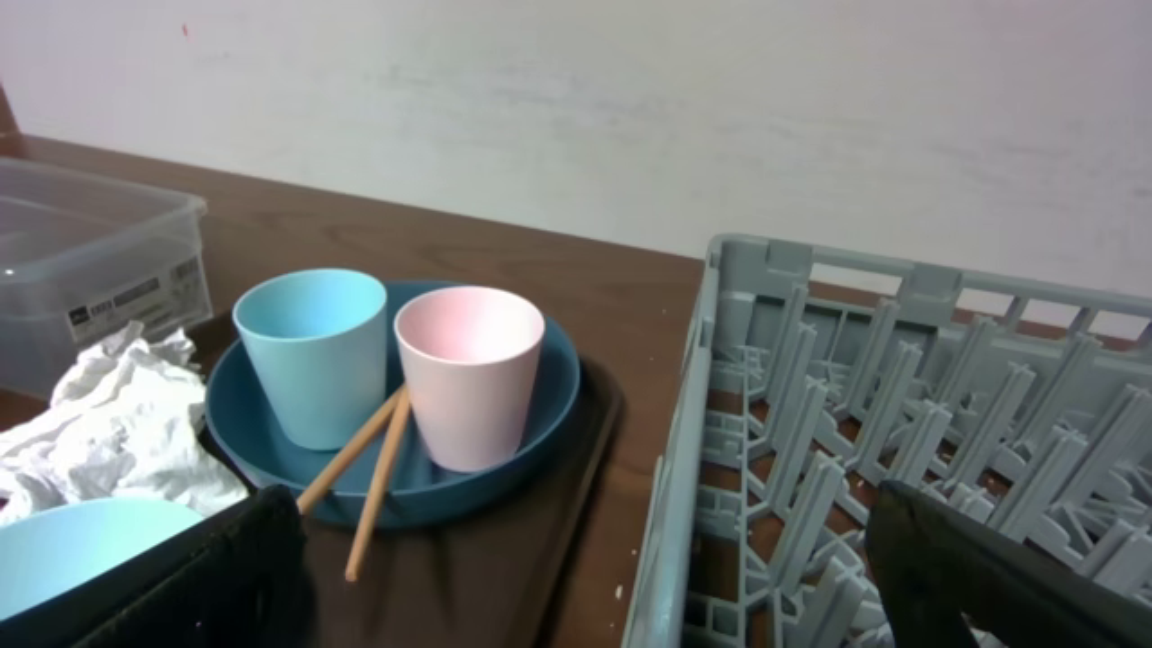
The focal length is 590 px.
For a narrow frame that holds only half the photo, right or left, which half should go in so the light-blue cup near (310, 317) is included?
left
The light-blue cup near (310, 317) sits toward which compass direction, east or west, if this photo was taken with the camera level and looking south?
east
